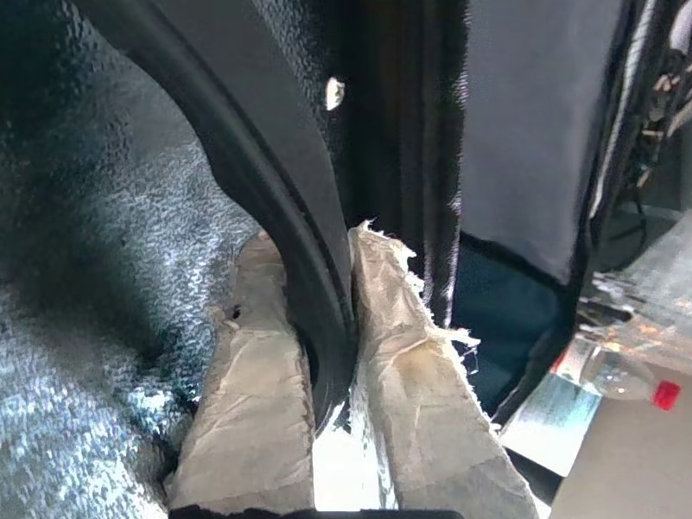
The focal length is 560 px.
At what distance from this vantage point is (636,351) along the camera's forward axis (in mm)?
604

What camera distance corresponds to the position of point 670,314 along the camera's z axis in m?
0.596

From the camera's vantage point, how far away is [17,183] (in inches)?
4.44

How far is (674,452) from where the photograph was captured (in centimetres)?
65.6

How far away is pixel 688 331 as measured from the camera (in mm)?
593

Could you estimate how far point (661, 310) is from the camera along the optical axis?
1.959 ft

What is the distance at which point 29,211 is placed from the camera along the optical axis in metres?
0.117
